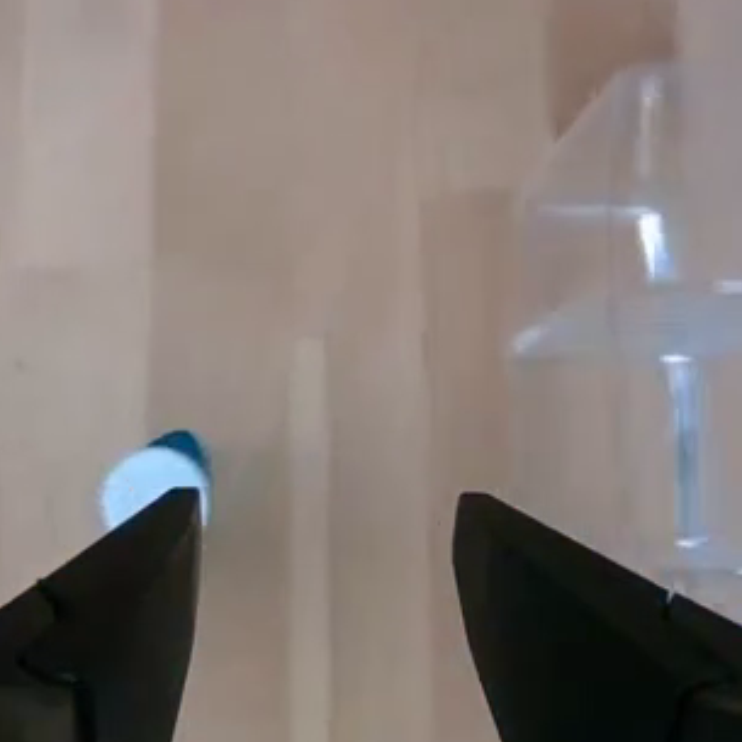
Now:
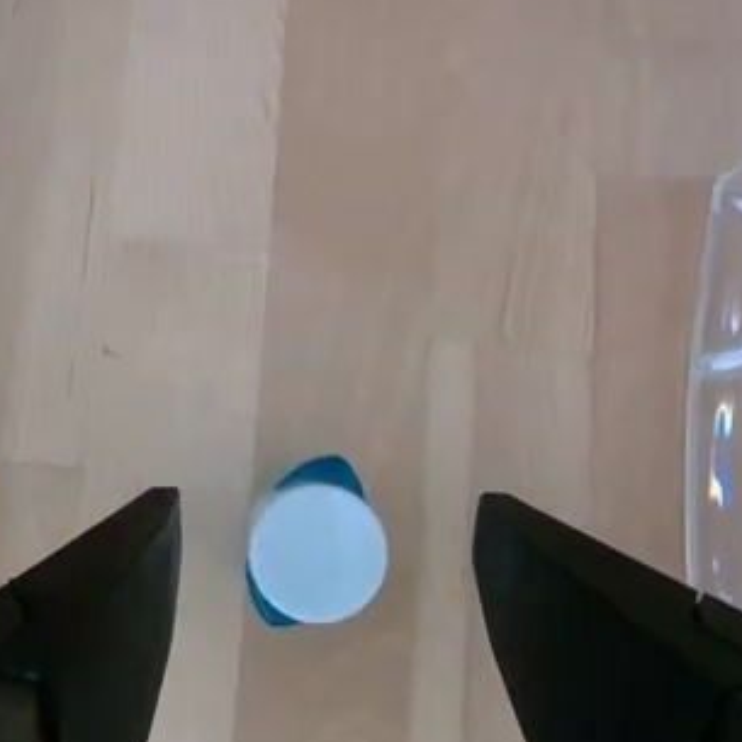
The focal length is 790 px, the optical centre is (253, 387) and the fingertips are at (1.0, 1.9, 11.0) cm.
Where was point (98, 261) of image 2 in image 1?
[4, 289]
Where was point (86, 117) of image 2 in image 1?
out of view
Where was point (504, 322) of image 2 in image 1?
[351, 319]
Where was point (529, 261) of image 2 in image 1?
[368, 266]
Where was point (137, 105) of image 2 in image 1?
[32, 154]
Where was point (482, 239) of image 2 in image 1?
[328, 250]
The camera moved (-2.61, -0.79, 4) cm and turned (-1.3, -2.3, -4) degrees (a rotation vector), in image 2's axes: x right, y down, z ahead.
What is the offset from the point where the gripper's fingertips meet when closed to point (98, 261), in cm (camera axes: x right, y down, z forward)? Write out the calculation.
Same point in image 1: (4, 289)
Lens distortion: small
With the camera's turn undone = (4, 289) rotated by (1.3, 2.3, 4) degrees = (46, 256)
Disparity in x = 46 - 98 = -52 px
Pixels from centre = 46 - 253 = -207 px
Depth = (focal length × move right - pixels from centre × move ahead) / disparity = (790 × (-2.61) - (-207) × 4) / (-52) = (-2061.9 - (-828)) / (-52) = -1233.9 / (-52) = 23.7 cm
Right of the camera = (x - centre x) × depth / focal length = (98 - 253) × 23.7 / 790 = -4.7 cm
Down from the camera = (y - centre y) × depth / focal length = (261 - 387) × 23.7 / 790 = -3.8 cm
Offset = (right, down, depth) - fingertips = (-4.7, -3.8, 23.7) - (1.0, 1.9, 11.0) = (-5.7, -5.7, 12.7) cm
Would closing now pinch that exact spot? no
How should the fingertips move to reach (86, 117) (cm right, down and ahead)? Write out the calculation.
Same point in image 1: out of view, so can't triangulate
Depth ≈ 23.4 cm
Right of the camera = (x - centre x) × depth / focal length = (86 - 253) × 23.4 / 790 = -4.9 cm
Down from the camera = (y - centre y) × depth / focal length = (117 - 387) × 23.4 / 790 = -8.0 cm
Offset = (right, down, depth) - fingertips = (-4.9, -8.0, 23.4) - (1.0, 1.9, 11.0) = (-5.9, -9.9, 12.4) cm
Would closing now pinch that exact spot? no
